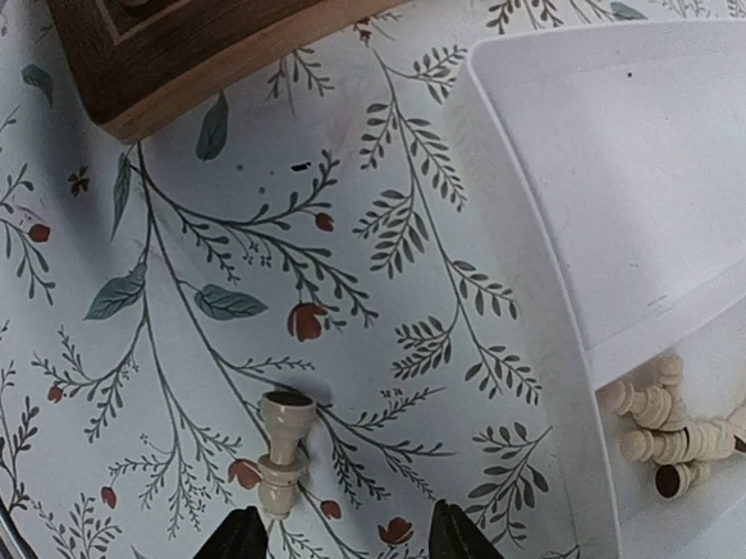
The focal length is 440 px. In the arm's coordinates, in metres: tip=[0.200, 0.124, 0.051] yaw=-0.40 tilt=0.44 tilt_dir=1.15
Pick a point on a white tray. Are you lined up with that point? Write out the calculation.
White tray: pixel (602, 134)
Where the gripper would land: (341, 461)
Gap right in the picture ~ 0.103 m
Gap up in the picture ~ 0.114 m
Picture right, in the arm's axes = (cos(yaw), sin(yaw)) = (cos(-0.40), sin(-0.40)) = (0.921, -0.389)
Picture up, in the arm's axes = (-sin(yaw), cos(yaw)) = (0.389, 0.921)
Move = gap right * picture right + gap up * picture up = 0.103 * (0.921, -0.389) + 0.114 * (0.389, 0.921) = (0.139, 0.065) m
Goal = tip + move = (0.200, 0.124) + (0.139, 0.065) = (0.339, 0.189) m
Length of the move = sqrt(0.139**2 + 0.065**2) = 0.153 m
Lined up (within 0.02 m)? 0.153 >= 0.02, so no
